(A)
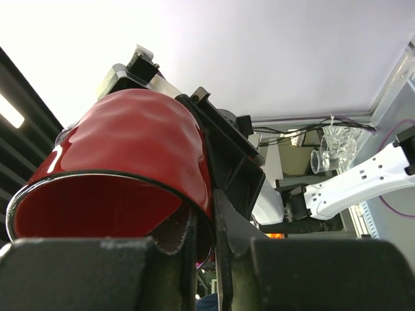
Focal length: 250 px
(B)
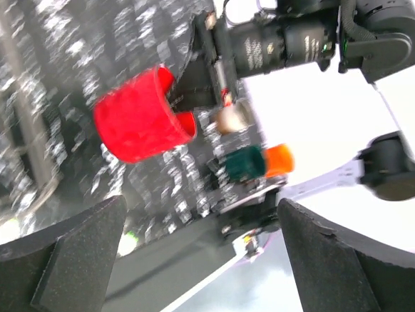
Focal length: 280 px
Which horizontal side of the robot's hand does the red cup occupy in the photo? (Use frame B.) Left
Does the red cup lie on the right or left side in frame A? Left
